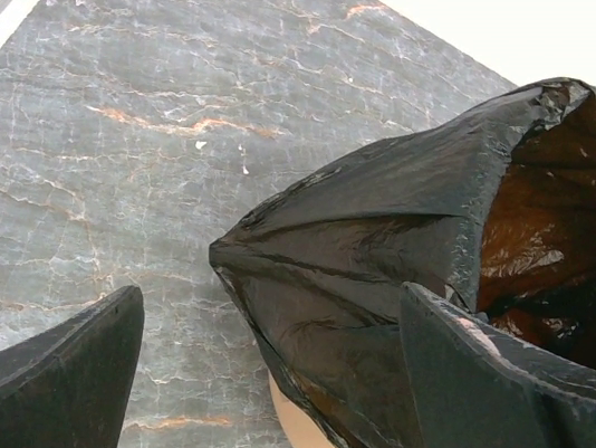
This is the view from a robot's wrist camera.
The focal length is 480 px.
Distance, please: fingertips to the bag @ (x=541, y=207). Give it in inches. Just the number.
10.1
